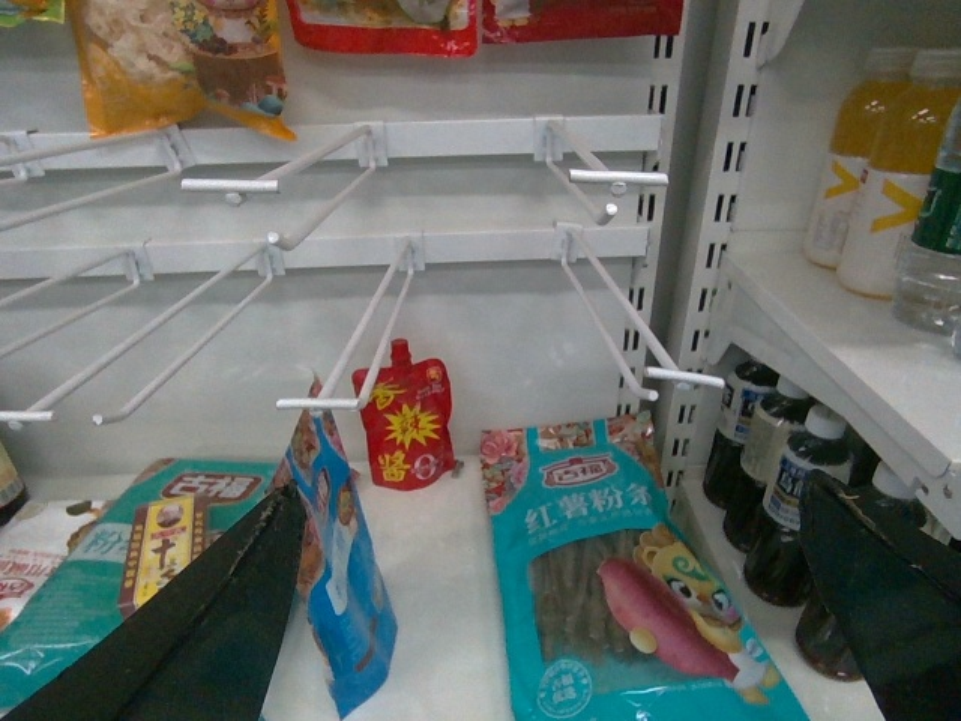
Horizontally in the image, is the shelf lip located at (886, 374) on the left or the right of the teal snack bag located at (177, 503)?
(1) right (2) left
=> (1)
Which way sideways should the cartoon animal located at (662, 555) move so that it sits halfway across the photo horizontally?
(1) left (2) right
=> (1)
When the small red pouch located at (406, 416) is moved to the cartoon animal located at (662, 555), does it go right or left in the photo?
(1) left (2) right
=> (2)
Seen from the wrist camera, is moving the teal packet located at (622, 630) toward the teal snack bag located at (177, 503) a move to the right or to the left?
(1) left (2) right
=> (1)
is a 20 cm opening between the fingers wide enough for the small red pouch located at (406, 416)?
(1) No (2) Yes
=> (2)
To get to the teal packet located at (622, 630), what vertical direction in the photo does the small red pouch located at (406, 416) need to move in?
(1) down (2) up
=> (1)
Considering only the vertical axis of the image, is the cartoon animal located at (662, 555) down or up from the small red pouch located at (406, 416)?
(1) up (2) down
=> (2)
